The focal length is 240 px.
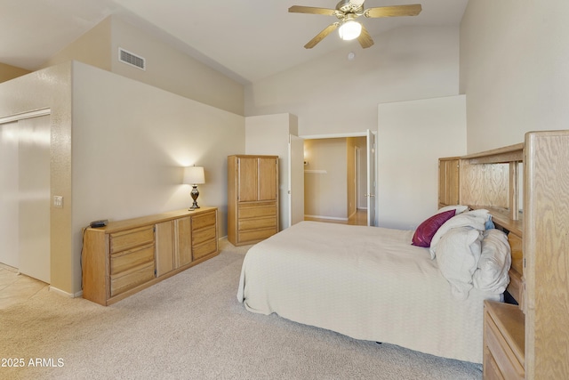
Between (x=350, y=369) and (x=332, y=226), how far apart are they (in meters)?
1.66

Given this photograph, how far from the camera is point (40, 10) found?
3.00 metres

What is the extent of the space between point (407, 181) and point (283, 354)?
3326 mm

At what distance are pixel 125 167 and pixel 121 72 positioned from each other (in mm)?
1439

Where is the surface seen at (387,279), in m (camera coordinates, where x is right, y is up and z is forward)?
(0.74, -0.65, 1.75)

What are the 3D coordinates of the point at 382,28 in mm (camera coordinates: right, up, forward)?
(1777, 2911, 4406)

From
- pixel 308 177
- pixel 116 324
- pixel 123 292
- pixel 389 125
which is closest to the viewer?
pixel 116 324

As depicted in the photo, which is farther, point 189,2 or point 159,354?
point 189,2

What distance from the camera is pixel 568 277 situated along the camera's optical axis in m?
0.96

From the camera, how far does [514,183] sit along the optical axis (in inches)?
70.2

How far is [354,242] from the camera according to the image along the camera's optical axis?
2.41m

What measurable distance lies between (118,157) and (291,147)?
2875 millimetres

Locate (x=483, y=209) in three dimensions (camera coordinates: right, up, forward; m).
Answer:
(1.59, -0.16, 1.95)

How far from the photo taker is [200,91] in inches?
185

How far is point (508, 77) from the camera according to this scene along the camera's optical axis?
7.37ft

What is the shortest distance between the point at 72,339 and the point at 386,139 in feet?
14.9

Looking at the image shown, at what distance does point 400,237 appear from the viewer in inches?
102

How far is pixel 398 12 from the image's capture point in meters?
2.35

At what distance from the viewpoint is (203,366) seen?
166cm

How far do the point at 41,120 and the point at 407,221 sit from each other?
5154 millimetres

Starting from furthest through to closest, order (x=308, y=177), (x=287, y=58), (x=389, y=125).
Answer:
1. (x=308, y=177)
2. (x=287, y=58)
3. (x=389, y=125)

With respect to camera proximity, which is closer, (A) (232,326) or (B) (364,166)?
(A) (232,326)

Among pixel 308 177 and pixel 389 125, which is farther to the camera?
pixel 308 177
